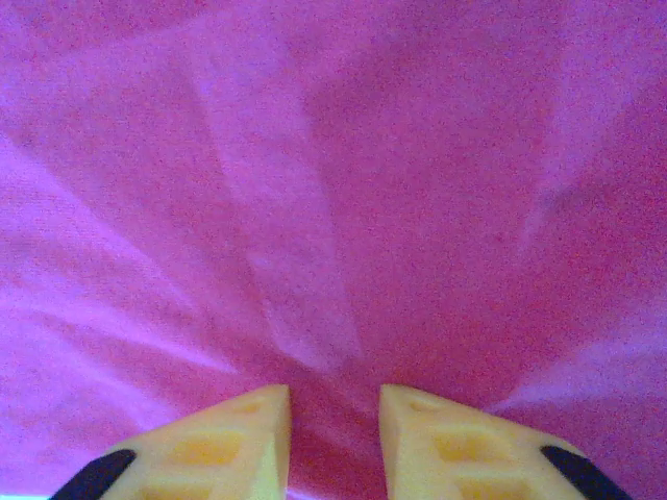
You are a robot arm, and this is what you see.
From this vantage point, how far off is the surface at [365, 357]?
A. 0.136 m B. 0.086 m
B
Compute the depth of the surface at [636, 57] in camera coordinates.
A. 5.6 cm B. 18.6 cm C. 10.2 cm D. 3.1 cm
A
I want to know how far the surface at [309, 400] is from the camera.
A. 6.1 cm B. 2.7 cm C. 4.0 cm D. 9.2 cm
D
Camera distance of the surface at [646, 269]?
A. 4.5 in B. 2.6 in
B
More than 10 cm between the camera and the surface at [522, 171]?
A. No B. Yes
A
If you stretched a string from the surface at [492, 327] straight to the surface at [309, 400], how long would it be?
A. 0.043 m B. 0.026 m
A
